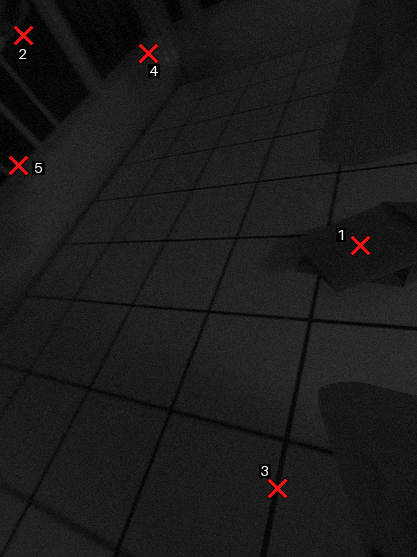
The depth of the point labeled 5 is five hundred eight millimetres.
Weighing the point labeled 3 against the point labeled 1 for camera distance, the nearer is the point labeled 3.
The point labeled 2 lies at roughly five hundred seventeen millimetres from the camera.
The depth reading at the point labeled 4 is seven hundred fifty-eight millimetres.
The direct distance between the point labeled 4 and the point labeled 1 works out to seven hundred six millimetres.
